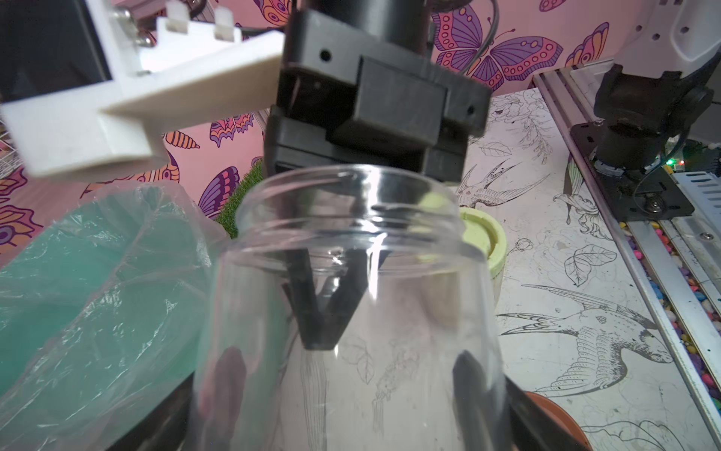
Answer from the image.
* **the spot at pixel (606, 301) camera range (cm):** 29.4
* **the spot at pixel (149, 326) depth (from camera) (cm):** 18.0
* **further back: the spot at pixel (640, 182) or the spot at pixel (96, 365):** spot at pixel (640, 182)
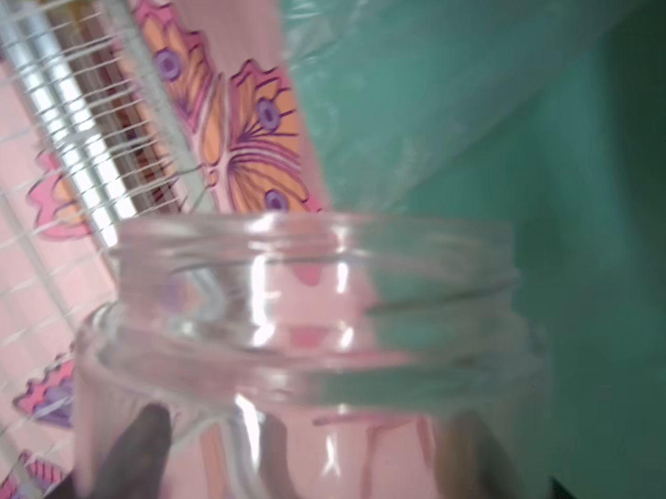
* **the spot at pixel (168, 53) camera range (cm):** 27.4
* **the spot at pixel (32, 409) depth (from camera) (cm):** 31.4
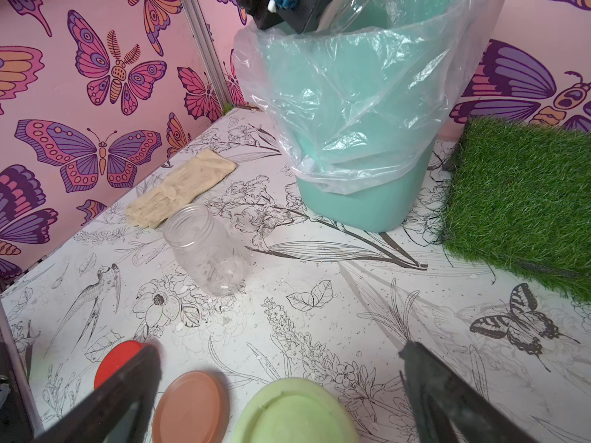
* **the spot at pixel (227, 278) camera range (cm):** 35.3
* **the spot at pixel (56, 339) depth (from camera) (cm):** 37.8
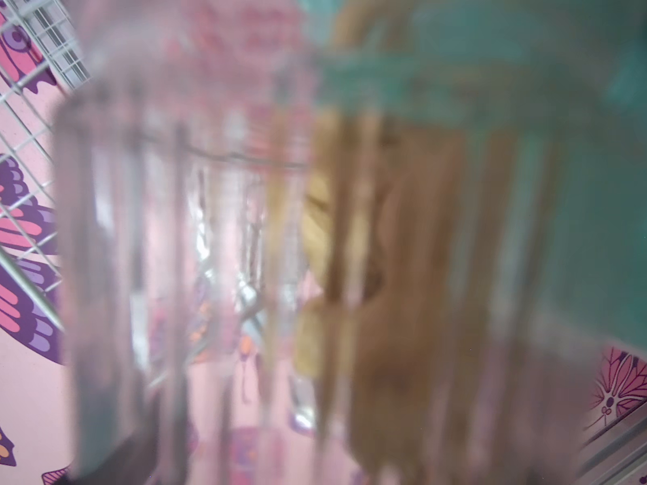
* **the spot at pixel (13, 124) camera range (cm):** 24.9
* **the spot at pixel (29, 60) depth (from camera) (cm):** 23.8
